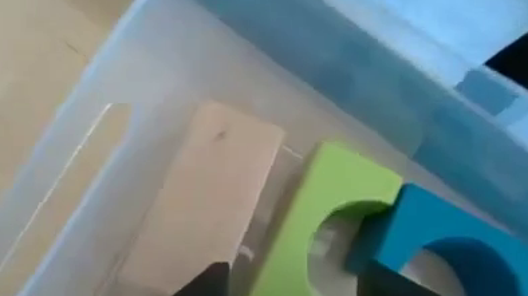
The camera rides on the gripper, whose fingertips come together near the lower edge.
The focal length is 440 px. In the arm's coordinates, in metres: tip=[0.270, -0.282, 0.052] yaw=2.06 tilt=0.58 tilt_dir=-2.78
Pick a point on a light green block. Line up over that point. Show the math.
Light green block: pixel (288, 256)
Going straight down, the gripper lands at: (280, 289)
Error right in the picture ~ 0.002 m
Error up in the picture ~ 0.009 m
Picture right, in the arm's axes = (cos(yaw), sin(yaw)) = (cos(2.06), sin(2.06)) = (-0.470, 0.883)
Picture up, in the arm's axes = (-sin(yaw), cos(yaw)) = (-0.883, -0.470)
Move = error right * picture right + error up * picture up = 0.002 * (-0.470, 0.883) + 0.009 * (-0.883, -0.470) = (-0.009, -0.002) m
Target = tip + move = (0.270, -0.282) + (-0.009, -0.002) = (0.261, -0.284) m
Length of the move = sqrt((-0.009)**2 + (-0.002)**2) = 0.009 m
Already lined up (within 0.02 m)? 0.009 < 0.02, so yes
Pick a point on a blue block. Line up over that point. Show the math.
Blue block: pixel (464, 261)
Going straight down, the gripper lands at: (280, 289)
Error right in the picture ~ 0.068 m
Error up in the picture ~ 0.010 m
Picture right, in the arm's axes = (cos(yaw), sin(yaw)) = (cos(2.06), sin(2.06)) = (-0.470, 0.883)
Picture up, in the arm's axes = (-sin(yaw), cos(yaw)) = (-0.883, -0.470)
Move = error right * picture right + error up * picture up = 0.068 * (-0.470, 0.883) + 0.010 * (-0.883, -0.470) = (-0.041, 0.055) m
Target = tip + move = (0.270, -0.282) + (-0.041, 0.055) = (0.229, -0.227) m
Length of the move = sqrt((-0.041)**2 + 0.055**2) = 0.069 m
Already lined up (within 0.02 m)? 0.069 >= 0.02, so no
